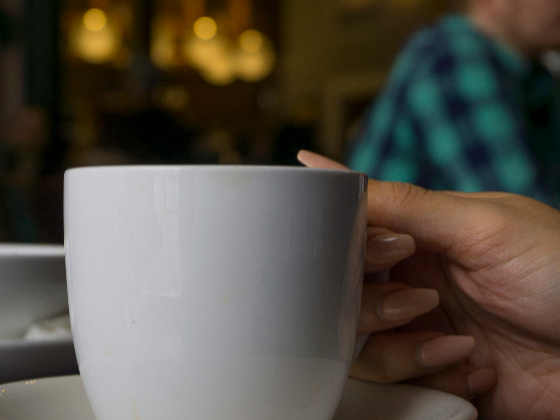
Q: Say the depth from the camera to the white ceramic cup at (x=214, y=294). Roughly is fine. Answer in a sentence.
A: From the viewpoint of this photo, the white ceramic cup at (x=214, y=294) is 269 mm away.
